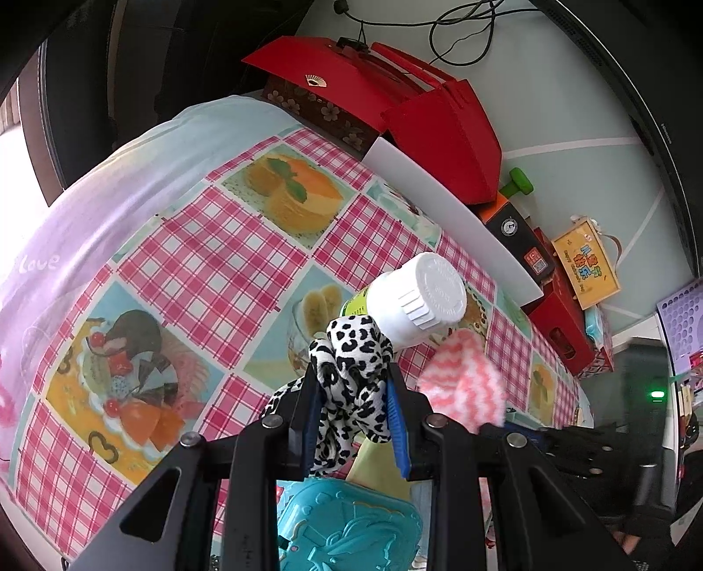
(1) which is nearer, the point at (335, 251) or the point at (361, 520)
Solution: the point at (361, 520)
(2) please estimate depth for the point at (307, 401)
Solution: 0.089 m
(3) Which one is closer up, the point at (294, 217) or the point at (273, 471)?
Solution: the point at (273, 471)
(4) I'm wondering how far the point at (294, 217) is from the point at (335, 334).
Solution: 0.177 m
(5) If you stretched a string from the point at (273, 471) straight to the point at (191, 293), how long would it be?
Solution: 0.163 m
